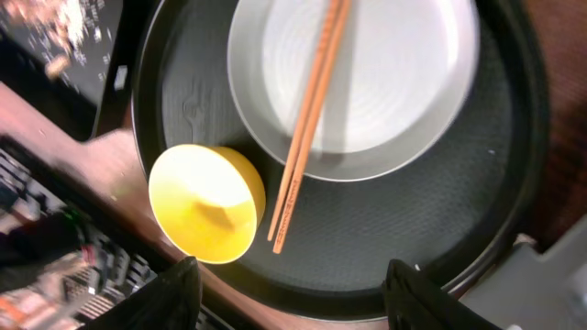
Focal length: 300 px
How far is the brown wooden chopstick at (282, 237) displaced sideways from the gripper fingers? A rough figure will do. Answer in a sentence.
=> The lateral shift required before the jaws line up with the brown wooden chopstick at (282, 237) is 1 centimeter left.
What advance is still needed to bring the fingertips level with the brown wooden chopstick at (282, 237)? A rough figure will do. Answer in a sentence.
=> In the gripper's forward direction, the gap from the tips to the brown wooden chopstick at (282, 237) measures 15 centimeters.
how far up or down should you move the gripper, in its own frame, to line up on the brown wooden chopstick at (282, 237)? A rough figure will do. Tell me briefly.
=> Move the gripper 10 centimeters down.
